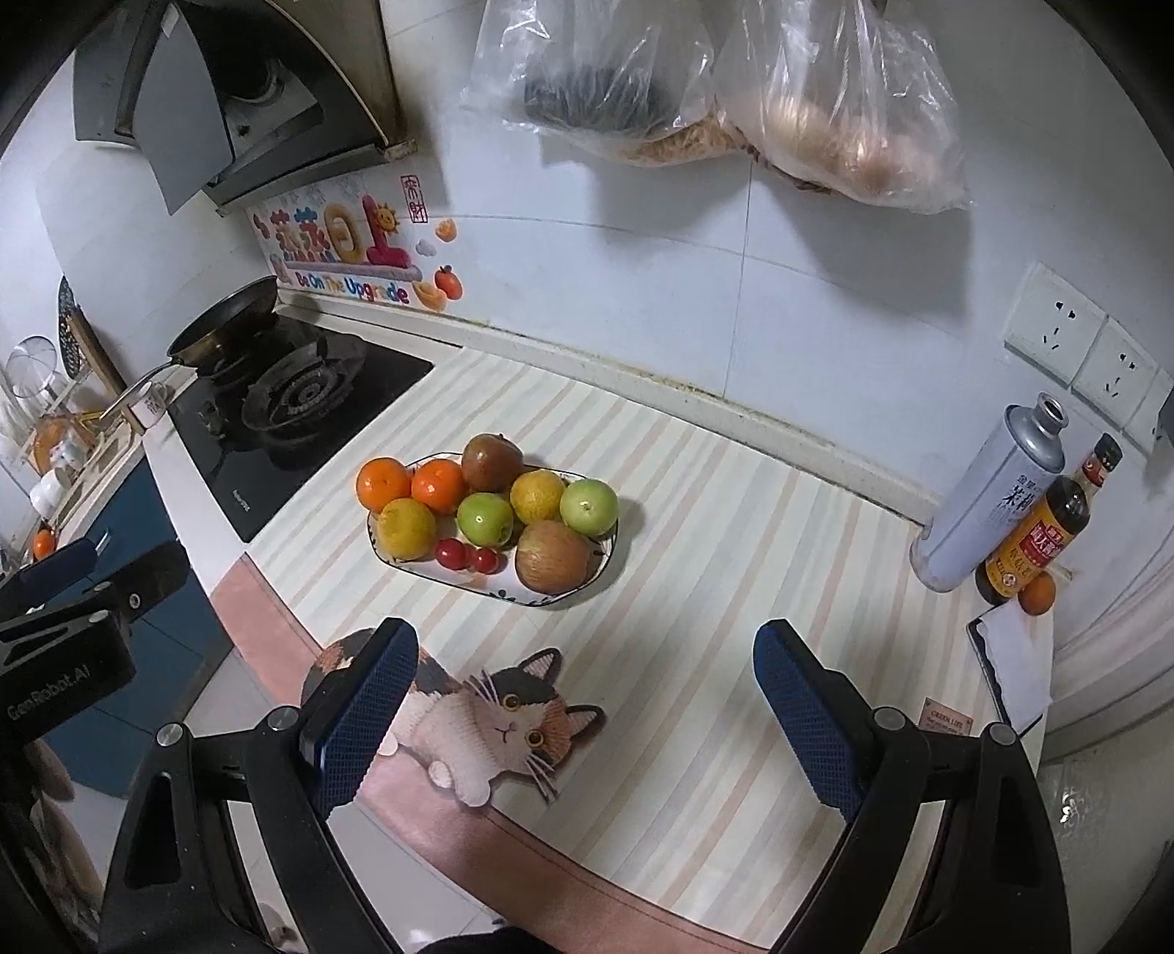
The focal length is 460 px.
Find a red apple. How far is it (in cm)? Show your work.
Location: (552, 556)
Edge pixels: (515, 554), (593, 562)
Size in the image = sqrt((593 - 515)^2 + (562 - 554)^2) = 78 px
Physical size ≈ 7.0 cm
Depth = focal length * physical size / size in the image = 460 * 7.0 / 78 = 41.3 cm
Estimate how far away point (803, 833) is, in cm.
27.4
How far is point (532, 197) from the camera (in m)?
0.444
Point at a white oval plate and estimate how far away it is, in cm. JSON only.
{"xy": [500, 589], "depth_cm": 42.5}
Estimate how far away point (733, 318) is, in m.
0.434
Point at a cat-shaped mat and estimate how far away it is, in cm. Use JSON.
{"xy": [485, 723], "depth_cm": 36.3}
